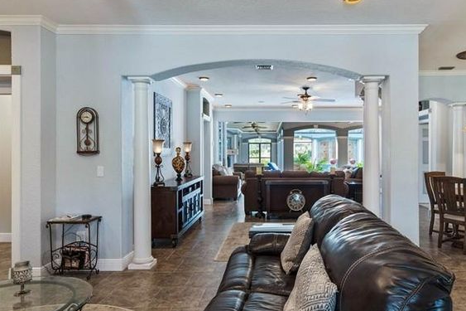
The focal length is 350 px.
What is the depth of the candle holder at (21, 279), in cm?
234.2
